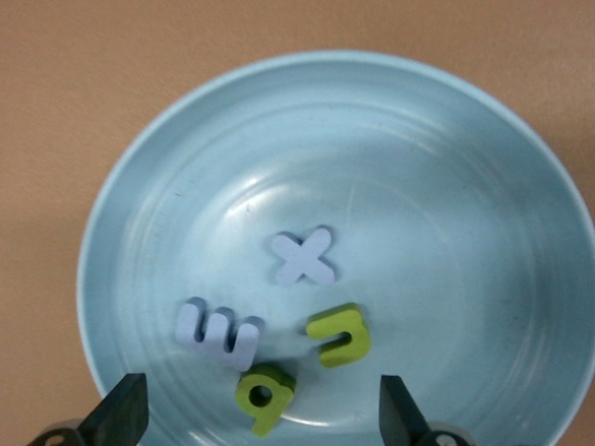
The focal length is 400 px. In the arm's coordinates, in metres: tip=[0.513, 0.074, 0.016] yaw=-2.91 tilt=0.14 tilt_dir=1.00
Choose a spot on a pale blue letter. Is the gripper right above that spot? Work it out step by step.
Pale blue letter: pixel (219, 336)
Going straight down, the gripper lands at: (267, 384)
Offset right in the picture ~ -0.020 m
Offset up in the picture ~ 0.021 m
Picture right, in the arm's axes = (cos(yaw), sin(yaw)) = (cos(-2.91), sin(-2.91)) = (-0.973, -0.230)
Picture up, in the arm's axes = (-sin(yaw), cos(yaw)) = (0.230, -0.973)
Move = offset right * picture right + offset up * picture up = -0.020 * (-0.973, -0.230) + 0.021 * (0.230, -0.973) = (0.024, -0.016) m
Target = tip + move = (0.513, 0.074) + (0.024, -0.016) = (0.537, 0.058) m
Length of the move = sqrt(0.024**2 + (-0.016)**2) = 0.029 m
Lined up (within 0.02 m)? 0.029 >= 0.02, so no
